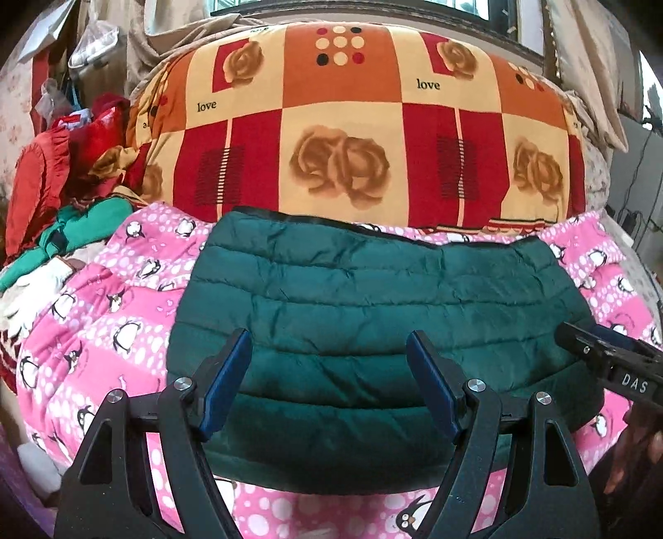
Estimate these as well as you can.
> How far is the point at <467, 404> from where the picture was taken?
Options: 6.9in | 4.3in | 11.0in | 2.7in
2.7in
> Depth-wise, which is further back, the point at <463, 148> or the dark green quilted jacket @ <373, 290>?
Options: the point at <463, 148> | the dark green quilted jacket @ <373, 290>
the point at <463, 148>
> What is the depth value of the point at <204, 106>?
Options: 11.5in | 30.5in | 18.8in | 7.1in
18.8in
